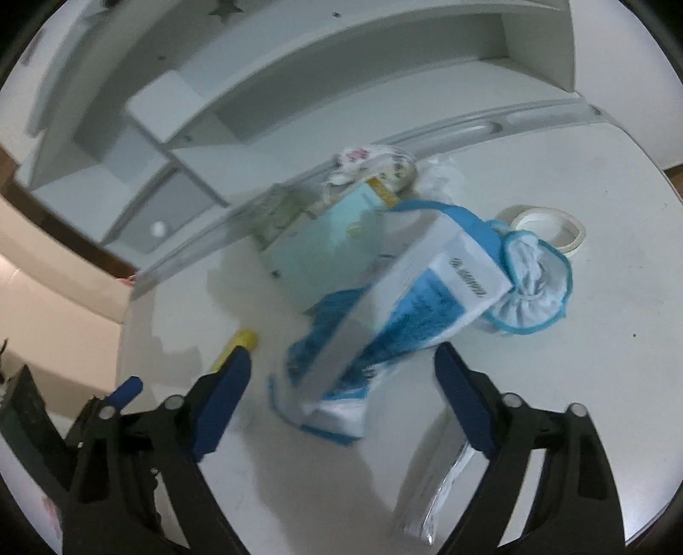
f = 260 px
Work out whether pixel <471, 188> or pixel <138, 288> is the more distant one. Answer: pixel <138, 288>
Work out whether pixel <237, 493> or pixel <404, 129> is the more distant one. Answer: pixel <404, 129>
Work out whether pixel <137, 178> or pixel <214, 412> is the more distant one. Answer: pixel <137, 178>
